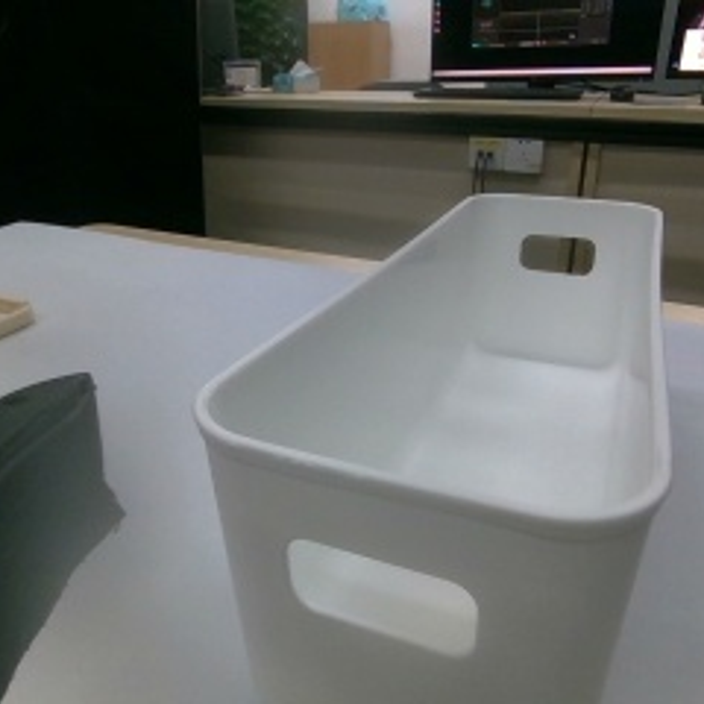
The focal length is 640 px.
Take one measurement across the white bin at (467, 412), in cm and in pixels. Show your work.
Actual size ≈ 9.2 cm
Edge pixels: (206, 448), (670, 448)
Apparent size = 670 - 206 = 464 px
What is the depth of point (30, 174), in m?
1.599
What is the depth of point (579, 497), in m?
0.259
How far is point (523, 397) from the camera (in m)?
0.337
